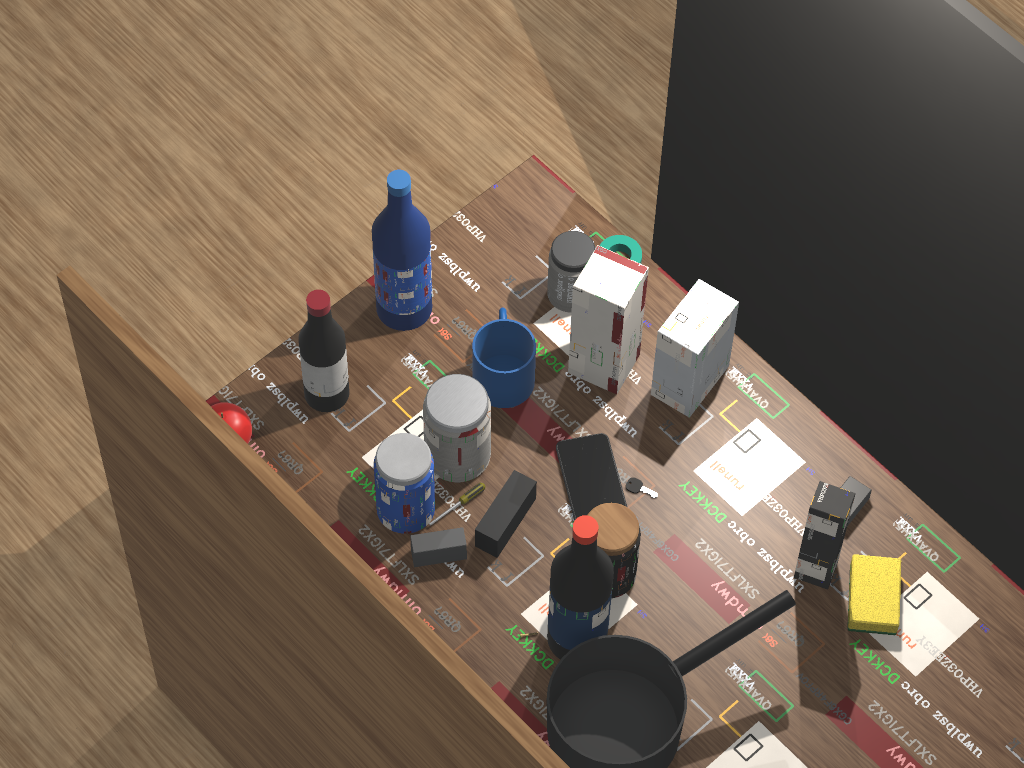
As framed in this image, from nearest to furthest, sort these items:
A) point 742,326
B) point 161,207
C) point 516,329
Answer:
point 516,329 → point 742,326 → point 161,207

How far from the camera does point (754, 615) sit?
328.4 centimetres

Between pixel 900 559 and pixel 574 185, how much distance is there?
1351mm

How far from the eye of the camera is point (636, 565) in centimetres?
338.6

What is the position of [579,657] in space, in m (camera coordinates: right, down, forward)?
(0.083, 0.337, 3.309)

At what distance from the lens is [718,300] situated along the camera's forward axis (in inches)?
136.25

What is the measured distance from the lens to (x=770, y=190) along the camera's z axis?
392.1cm

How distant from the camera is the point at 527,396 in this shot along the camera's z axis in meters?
3.565

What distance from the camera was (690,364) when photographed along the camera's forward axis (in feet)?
11.318

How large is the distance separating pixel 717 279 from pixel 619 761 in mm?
1133

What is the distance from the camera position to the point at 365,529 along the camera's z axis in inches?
136.55

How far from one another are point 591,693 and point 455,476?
1.128ft

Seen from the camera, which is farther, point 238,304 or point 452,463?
point 238,304

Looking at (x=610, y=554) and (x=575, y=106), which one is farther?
(x=575, y=106)

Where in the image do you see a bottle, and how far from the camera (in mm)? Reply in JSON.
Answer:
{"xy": [579, 590], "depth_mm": 3207}

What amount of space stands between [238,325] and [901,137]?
132.7cm

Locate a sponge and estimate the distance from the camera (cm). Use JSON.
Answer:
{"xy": [874, 594], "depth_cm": 339.6}

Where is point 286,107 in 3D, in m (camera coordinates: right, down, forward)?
(-0.391, -0.480, 4.665)

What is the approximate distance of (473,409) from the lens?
3395 mm
